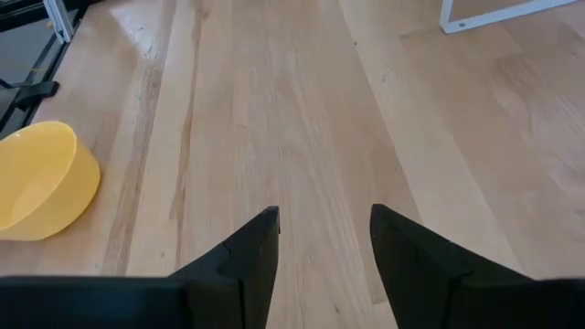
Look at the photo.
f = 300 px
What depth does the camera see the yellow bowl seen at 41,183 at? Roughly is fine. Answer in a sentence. I'd estimate 310 mm.
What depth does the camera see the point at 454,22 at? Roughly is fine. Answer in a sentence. I'd estimate 303 mm.
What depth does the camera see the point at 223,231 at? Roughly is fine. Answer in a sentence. I'd estimate 239 mm.
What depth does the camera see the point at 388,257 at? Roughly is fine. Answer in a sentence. I'd estimate 87 mm.
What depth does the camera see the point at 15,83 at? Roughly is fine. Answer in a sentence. I'd estimate 442 mm.
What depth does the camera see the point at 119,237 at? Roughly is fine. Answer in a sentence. I'd estimate 259 mm.
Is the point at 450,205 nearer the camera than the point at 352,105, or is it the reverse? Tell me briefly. The point at 450,205, it seems.
